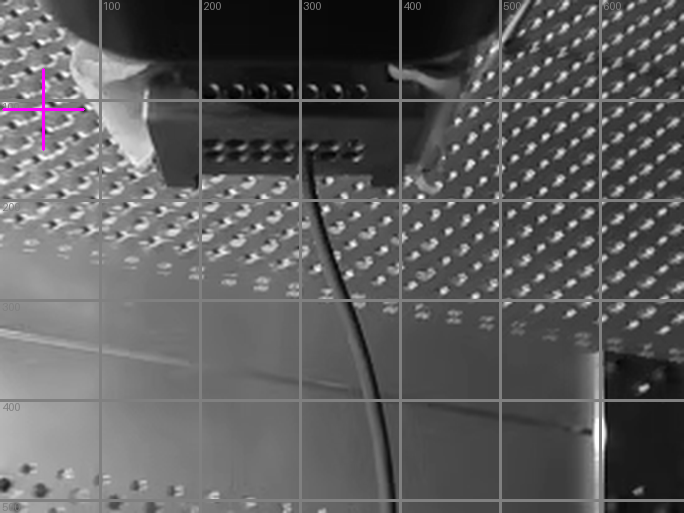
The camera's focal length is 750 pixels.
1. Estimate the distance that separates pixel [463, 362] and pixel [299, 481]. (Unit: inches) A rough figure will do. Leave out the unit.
5
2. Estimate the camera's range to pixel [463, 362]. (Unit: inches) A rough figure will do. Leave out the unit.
18
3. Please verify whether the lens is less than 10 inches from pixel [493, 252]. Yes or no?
No.
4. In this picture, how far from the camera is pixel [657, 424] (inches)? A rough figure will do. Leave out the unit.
18
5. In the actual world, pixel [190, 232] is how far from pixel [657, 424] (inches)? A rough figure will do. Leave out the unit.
12
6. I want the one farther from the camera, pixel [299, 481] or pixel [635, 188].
pixel [635, 188]
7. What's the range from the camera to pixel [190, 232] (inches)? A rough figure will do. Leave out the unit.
18
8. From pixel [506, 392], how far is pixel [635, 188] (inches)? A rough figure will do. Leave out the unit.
7
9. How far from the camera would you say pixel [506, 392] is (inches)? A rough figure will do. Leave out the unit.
18
